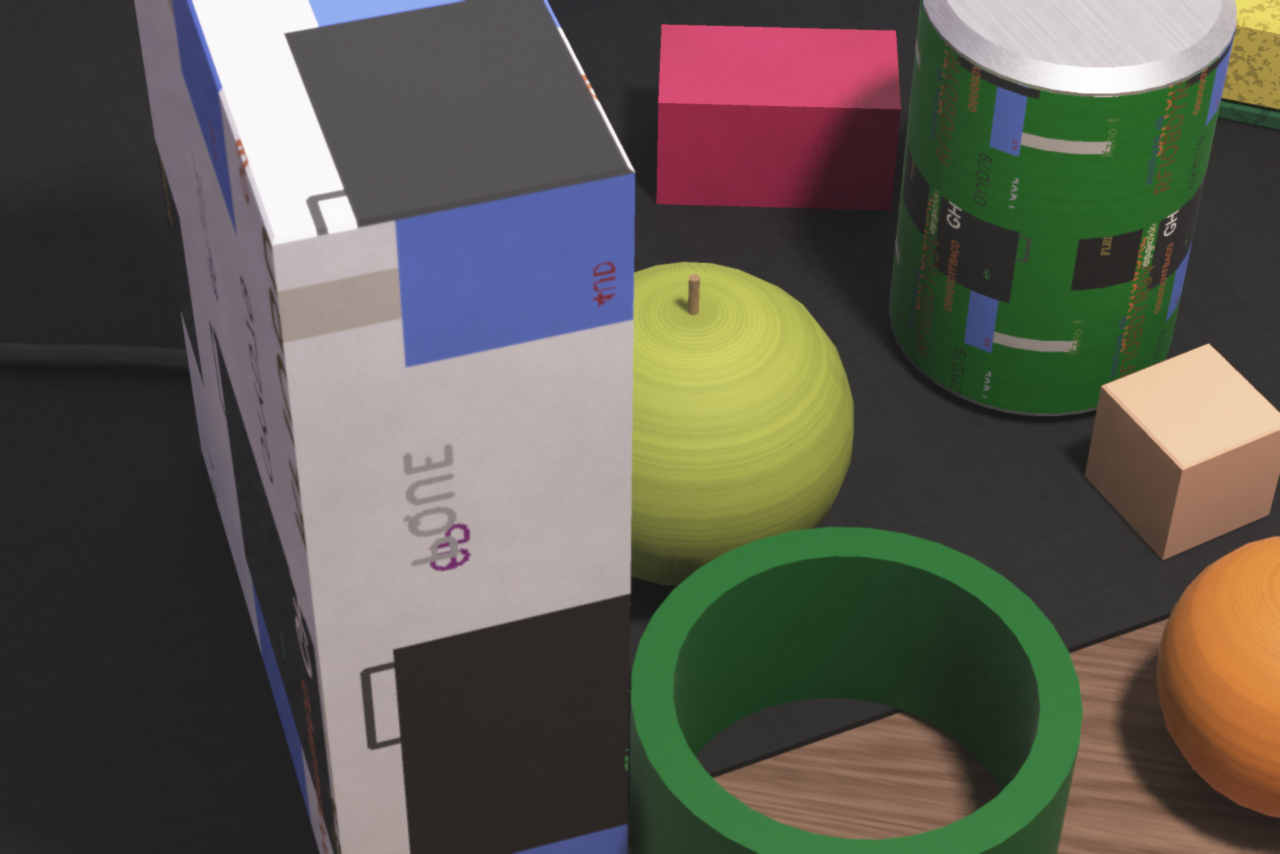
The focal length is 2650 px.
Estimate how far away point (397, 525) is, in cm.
46.5
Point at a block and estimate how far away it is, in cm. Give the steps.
Pixel: (777, 117)
Opposite edges: (776, 206), (781, 28)
Span in the image = sqrt((781 - 776)^2 + (206 - 28)^2) = 178 px
Real span ≈ 4.9 cm
Depth = focal length * real span / span in the image = 2650 * 4.9 / 178 = 72.9 cm
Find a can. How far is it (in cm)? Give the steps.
Pixel: (1052, 191)
Opposite edges: (901, 184), (1197, 214)
Span in the image = sqrt((1197 - 901)^2 + (214 - 184)^2) = 298 px
Real span ≈ 7.3 cm
Depth = focal length * real span / span in the image = 2650 * 7.3 / 298 = 64.9 cm
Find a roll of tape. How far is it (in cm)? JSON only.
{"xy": [857, 646], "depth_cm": 59.6}
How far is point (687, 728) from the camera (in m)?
0.584
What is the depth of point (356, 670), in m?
0.488
